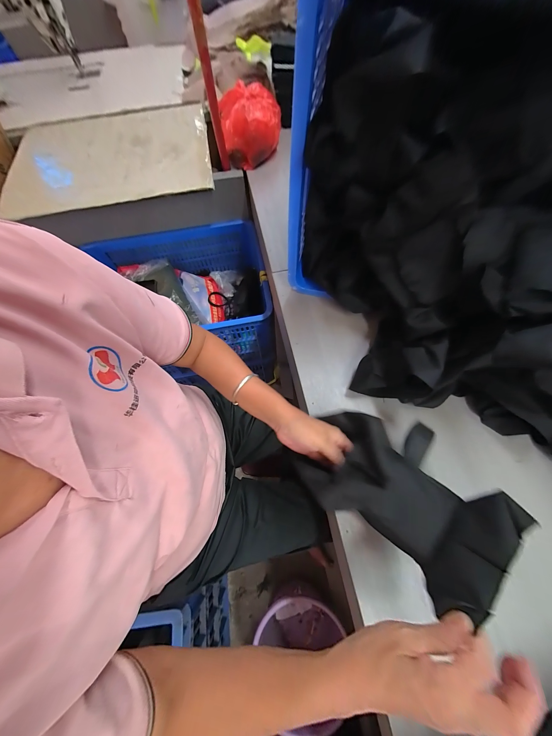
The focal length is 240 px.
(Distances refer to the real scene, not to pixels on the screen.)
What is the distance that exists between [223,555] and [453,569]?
0.359 metres

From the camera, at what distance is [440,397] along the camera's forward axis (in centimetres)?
42.8

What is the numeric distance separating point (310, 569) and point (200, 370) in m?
0.951

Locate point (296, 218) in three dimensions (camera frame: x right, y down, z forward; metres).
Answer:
(0.034, -0.247, 0.399)

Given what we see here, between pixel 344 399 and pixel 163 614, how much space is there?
24.24 inches

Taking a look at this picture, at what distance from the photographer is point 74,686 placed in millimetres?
181

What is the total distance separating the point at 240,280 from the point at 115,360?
889mm

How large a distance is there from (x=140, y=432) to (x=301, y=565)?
0.987m

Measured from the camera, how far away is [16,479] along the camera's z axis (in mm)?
161

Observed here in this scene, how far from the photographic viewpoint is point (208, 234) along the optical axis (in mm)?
848

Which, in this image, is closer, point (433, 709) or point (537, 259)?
point (433, 709)

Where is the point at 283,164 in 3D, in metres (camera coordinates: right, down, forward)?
(0.023, -0.581, 0.691)

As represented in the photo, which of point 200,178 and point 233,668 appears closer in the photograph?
point 233,668

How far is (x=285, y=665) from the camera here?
0.254 meters

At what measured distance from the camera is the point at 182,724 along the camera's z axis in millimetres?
237

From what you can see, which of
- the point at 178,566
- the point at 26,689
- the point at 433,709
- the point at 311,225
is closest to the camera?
the point at 26,689

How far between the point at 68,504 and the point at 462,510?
0.394 metres

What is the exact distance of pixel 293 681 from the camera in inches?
9.42

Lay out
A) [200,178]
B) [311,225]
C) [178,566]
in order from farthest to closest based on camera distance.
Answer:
1. [200,178]
2. [311,225]
3. [178,566]

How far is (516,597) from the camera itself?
33.2 centimetres

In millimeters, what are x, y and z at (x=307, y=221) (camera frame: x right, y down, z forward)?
(58, -274, 452)

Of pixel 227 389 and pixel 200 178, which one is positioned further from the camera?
pixel 200 178

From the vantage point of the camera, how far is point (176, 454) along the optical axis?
309 millimetres
